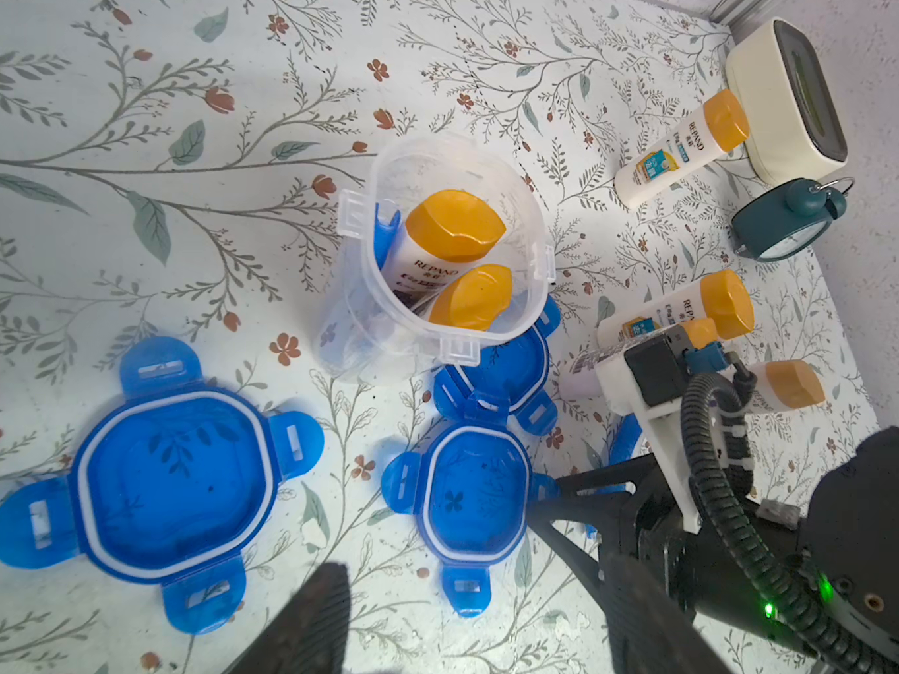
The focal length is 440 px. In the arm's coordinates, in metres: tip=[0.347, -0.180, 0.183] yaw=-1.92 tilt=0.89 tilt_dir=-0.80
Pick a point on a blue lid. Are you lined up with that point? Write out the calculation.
Blue lid: pixel (496, 389)
Going straight down, the gripper lands at: (337, 521)
Offset right in the picture ≈ 0.098 m
Offset up in the picture ≈ 0.076 m
Picture right, in the arm's axes = (cos(yaw), sin(yaw)) = (cos(-1.92), sin(-1.92)) = (-0.342, -0.940)
Picture up, in the arm's axes = (-sin(yaw), cos(yaw)) = (0.940, -0.342)
Move = offset right × picture right + offset up × picture up = 0.098 × (-0.342, -0.940) + 0.076 × (0.940, -0.342) = (0.038, -0.118) m
Target = tip + move = (0.347, -0.180) + (0.038, -0.118) = (0.385, -0.298) m
Length of the move = √(0.038² + (-0.118)²) = 0.124 m
Lined up (within 0.02 m)? 0.124 ≥ 0.02, so no
